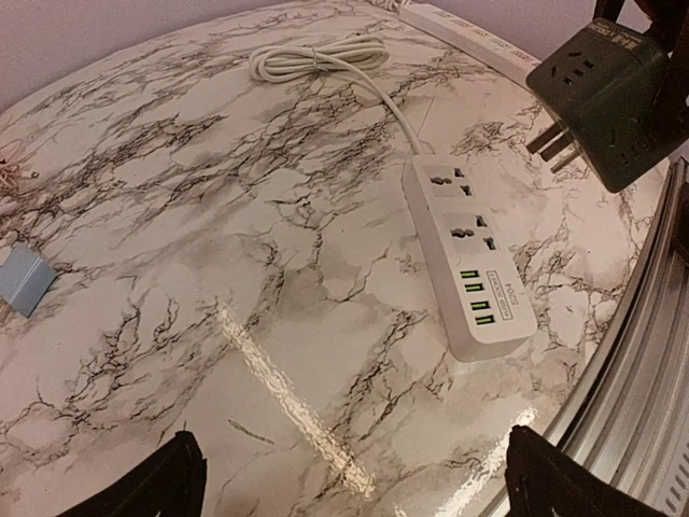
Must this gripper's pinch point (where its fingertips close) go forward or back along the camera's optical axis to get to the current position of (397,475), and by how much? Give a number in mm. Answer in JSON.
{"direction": "forward", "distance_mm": 81}

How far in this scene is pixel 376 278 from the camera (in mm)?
244

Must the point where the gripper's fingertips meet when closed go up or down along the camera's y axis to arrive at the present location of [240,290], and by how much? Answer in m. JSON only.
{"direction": "up", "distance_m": 0.037}

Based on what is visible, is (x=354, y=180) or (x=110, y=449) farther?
(x=354, y=180)

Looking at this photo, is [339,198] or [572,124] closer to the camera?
[572,124]

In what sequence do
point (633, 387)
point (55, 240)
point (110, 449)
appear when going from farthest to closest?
point (55, 240) → point (633, 387) → point (110, 449)

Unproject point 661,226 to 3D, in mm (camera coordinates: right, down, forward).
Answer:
(369, -47, 323)

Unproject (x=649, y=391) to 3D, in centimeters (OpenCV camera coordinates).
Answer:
(23.6, 9.9, 20.9)

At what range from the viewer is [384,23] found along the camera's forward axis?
53.1 cm

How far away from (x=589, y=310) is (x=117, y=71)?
0.62 meters

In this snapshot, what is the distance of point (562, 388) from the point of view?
8.24 inches

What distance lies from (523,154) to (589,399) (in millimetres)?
257

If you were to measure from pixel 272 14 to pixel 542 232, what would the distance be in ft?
1.84

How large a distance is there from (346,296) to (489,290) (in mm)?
90

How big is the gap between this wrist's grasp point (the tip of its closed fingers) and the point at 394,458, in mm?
103

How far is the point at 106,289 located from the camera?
0.706 ft

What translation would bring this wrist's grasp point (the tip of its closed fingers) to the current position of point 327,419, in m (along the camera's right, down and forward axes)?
(-0.014, 0.031, 0.096)

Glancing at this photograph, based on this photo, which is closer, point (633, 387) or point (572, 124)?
point (572, 124)

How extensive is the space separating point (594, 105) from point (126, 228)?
30.2 cm

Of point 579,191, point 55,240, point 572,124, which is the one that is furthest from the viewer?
point 579,191

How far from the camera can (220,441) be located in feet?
0.57

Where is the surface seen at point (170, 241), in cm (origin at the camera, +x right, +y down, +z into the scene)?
(-13.1, -1.8, 24.3)

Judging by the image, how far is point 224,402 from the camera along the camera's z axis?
0.19m

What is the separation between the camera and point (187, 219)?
255 millimetres

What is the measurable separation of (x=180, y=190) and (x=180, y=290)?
3.75 inches

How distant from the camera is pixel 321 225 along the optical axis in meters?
0.26

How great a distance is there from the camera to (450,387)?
0.674 feet
